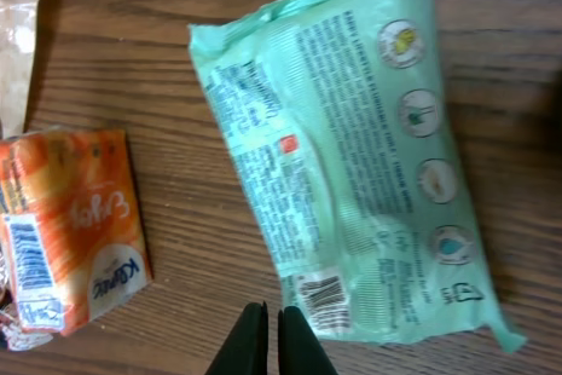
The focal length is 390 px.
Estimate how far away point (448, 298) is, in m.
0.119
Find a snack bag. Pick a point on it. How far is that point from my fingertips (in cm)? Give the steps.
Where the fingertips would meet: pixel (276, 325), depth ≈ 9.5 cm
Snack bag: pixel (319, 74), depth ≈ 11.5 cm
Ahead = object depth - fingertip depth = 11.5 - 9.5 = 2.0 cm
Right of the fingertips ≈ 1.3 cm
Down from the fingertips ≈ -6.6 cm
Distance = sqrt(ahead^2 + right^2 + down^2) = sqrt(2.0^2 + 1.3^2 + (-6.6)^2) = 7.0 cm
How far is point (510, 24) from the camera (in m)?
0.119
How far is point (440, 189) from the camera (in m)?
0.115
